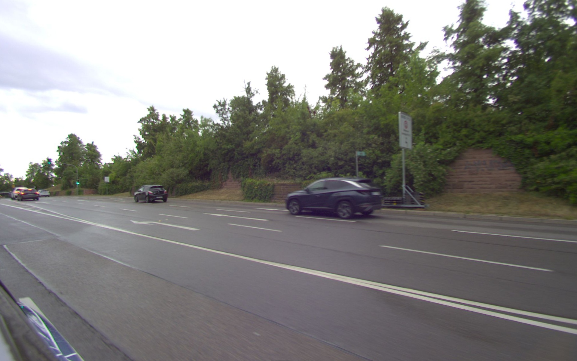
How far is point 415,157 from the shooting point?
47.4 ft

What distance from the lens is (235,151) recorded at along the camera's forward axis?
84.8ft

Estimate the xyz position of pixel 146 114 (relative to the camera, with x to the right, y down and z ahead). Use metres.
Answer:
(-21.52, -9.90, 46.77)

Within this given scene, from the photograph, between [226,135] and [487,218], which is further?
[226,135]

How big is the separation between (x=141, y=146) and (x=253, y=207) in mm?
36179

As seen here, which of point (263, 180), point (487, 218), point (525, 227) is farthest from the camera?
point (263, 180)

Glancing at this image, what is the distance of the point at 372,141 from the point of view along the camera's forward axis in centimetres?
1653

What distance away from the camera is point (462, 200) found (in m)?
12.7

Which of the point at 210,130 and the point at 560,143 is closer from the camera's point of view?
the point at 560,143

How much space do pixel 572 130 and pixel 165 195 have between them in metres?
24.4

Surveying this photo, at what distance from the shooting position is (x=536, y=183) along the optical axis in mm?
12041

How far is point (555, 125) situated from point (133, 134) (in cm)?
4729

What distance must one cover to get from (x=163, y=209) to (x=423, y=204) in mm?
13261

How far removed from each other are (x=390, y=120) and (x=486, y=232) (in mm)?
9624

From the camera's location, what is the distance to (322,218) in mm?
11416

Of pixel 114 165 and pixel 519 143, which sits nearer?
pixel 519 143

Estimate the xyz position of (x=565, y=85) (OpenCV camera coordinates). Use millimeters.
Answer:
(10531, -3401, 11228)

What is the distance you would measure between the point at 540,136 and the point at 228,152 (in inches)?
826

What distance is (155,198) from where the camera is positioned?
2388cm

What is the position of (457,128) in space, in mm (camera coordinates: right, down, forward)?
(8436, -2434, 14575)

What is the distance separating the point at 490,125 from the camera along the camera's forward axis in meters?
13.5

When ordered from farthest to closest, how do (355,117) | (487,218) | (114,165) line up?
1. (114,165)
2. (355,117)
3. (487,218)

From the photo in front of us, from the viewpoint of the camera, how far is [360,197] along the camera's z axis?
11348 mm
